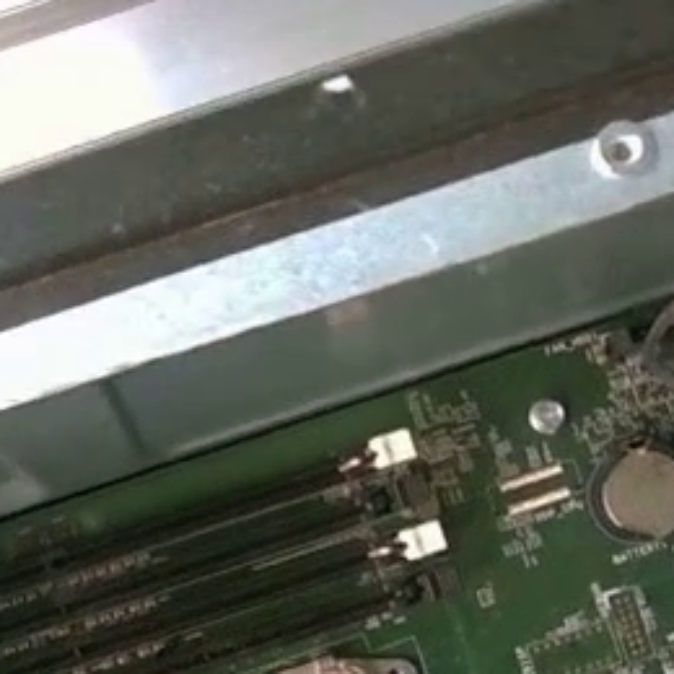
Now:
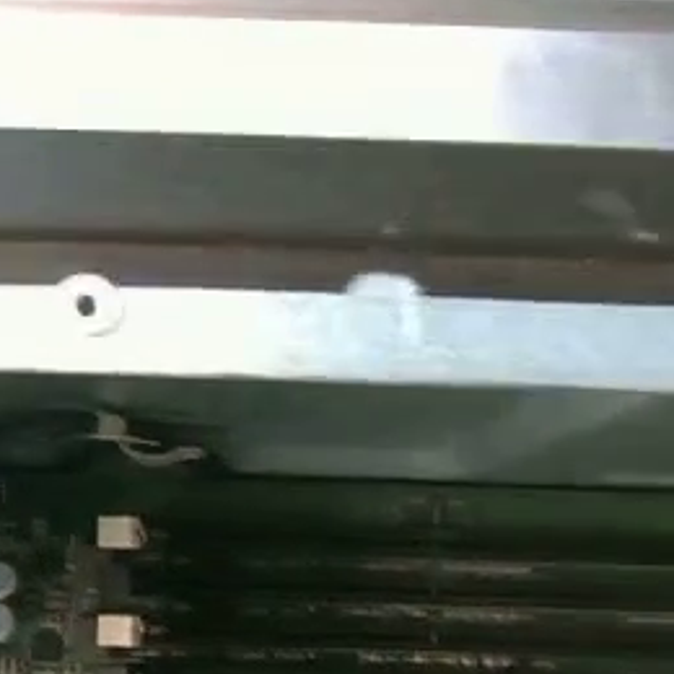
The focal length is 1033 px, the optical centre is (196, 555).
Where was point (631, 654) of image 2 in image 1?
[267, 599]
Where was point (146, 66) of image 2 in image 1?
out of view
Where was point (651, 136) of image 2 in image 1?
[155, 106]
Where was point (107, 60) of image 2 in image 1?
out of view
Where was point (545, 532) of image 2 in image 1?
[150, 517]
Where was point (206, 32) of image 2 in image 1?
out of view
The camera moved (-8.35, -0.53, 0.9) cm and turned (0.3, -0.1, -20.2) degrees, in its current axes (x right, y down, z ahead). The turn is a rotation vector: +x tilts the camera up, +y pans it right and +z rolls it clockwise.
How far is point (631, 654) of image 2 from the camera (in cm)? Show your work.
Same point in image 1: (267, 599)
Lens distortion: small
Corrected for the turn = (267, 599) rotated by (-0.3, 0.1, 20.2) degrees = (248, 626)
Shift in x = 248 − 631 = -383 px
Pixels from centre = 248 − 196 = 52 px
Depth = (focal length × move right − pixels from centre × move ahead) ÷ shift = (1033 × (-8.35) − 52 × 0.9) ÷ (-383) = (-8625.55 − 46.8) ÷ (-383) = -8672.35 ÷ (-383) = 22.6 cm
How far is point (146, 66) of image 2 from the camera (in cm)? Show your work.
Same point in image 1: out of view, so can't triangulate
Estimated depth ≈ 25.6 cm
